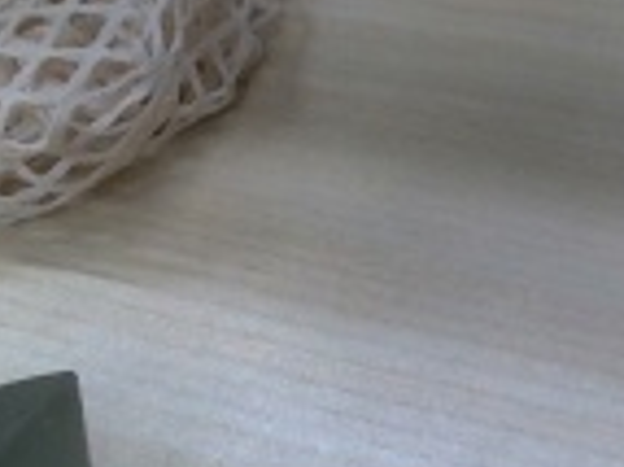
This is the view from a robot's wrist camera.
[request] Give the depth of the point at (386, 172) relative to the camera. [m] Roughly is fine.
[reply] 0.12 metres
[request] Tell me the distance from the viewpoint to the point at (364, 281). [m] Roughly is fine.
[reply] 0.11 metres
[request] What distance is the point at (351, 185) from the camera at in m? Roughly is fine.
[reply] 0.12 metres
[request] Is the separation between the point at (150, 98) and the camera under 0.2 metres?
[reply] Yes
